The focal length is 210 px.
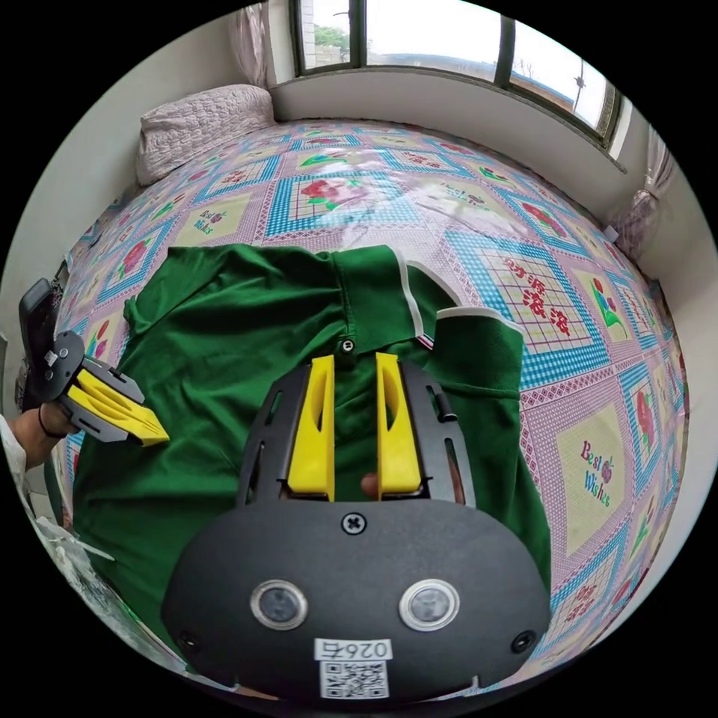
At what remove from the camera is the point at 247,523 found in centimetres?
4.2

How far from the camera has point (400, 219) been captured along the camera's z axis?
279 mm

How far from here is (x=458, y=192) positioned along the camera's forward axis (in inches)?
13.08

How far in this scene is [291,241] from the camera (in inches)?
10.16

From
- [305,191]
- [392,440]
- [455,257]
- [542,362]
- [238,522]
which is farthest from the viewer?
[305,191]

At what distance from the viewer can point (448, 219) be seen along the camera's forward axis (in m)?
0.28

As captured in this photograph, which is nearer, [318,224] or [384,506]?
[384,506]

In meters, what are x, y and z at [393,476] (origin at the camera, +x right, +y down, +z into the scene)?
(0.011, 0.037, 0.063)

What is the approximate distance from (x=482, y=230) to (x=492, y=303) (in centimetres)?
16.7

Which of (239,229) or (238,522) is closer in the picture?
(238,522)

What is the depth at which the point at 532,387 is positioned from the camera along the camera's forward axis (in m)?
0.18

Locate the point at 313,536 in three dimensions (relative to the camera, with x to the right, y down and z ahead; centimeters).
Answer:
(-1.2, 4.3, 4.1)

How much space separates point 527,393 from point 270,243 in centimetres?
37.4

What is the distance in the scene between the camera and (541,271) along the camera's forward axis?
0.26m

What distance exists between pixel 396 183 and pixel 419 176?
84 millimetres

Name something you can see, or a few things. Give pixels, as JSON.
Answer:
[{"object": "pillow", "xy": [202, 119]}, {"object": "collar", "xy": [409, 300]}]

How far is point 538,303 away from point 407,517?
324 mm

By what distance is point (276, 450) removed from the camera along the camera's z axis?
7.0 centimetres
